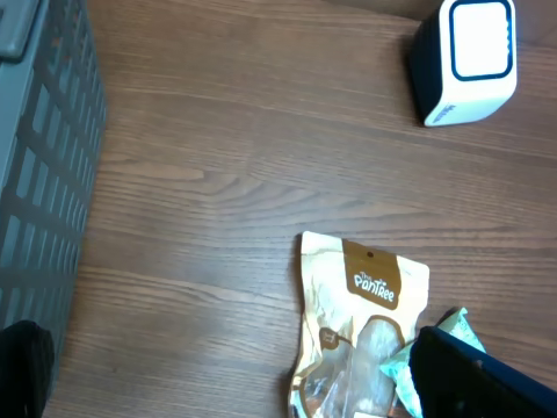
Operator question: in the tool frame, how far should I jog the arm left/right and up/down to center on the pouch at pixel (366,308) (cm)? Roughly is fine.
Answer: right by 13 and down by 17
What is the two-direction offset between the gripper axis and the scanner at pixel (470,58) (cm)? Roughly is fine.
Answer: right by 26 and up by 4
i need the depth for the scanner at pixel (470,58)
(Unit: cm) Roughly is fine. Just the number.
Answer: 40
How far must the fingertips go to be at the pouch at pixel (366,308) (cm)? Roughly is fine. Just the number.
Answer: 31
